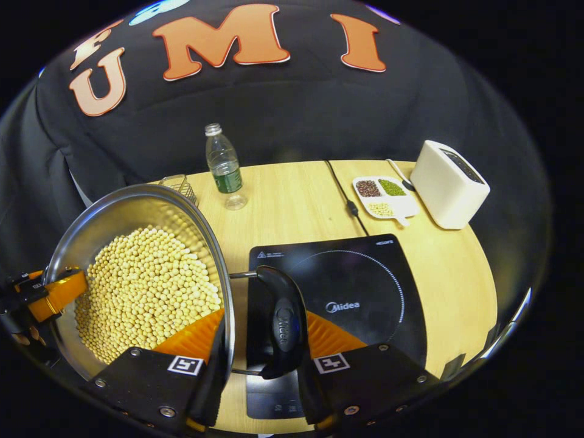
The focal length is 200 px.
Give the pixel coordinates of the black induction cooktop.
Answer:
(358, 286)

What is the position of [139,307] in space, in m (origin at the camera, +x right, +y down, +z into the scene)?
(-0.158, 0.110, 0.139)

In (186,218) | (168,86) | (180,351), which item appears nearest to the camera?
(180,351)

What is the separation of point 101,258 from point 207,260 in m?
0.17

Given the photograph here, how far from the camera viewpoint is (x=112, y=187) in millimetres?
450

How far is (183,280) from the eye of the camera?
16.7 cm

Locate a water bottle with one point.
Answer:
(224,164)

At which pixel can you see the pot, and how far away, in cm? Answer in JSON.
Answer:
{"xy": [120, 210], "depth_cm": 17.1}

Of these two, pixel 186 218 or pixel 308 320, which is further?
pixel 186 218

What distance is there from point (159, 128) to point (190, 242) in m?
0.45

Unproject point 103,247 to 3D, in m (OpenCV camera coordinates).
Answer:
(-0.258, 0.045, 0.170)

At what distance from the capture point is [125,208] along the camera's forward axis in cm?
17.3

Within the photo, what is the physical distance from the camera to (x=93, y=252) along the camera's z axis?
0.518 ft

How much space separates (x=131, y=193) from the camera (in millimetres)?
165

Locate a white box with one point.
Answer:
[448, 182]

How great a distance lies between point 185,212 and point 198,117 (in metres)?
0.41

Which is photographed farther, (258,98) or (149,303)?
(258,98)

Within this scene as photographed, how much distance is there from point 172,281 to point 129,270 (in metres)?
0.07

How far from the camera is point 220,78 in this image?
0.33m

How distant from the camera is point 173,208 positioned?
0.17 m

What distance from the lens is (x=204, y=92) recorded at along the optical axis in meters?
0.35
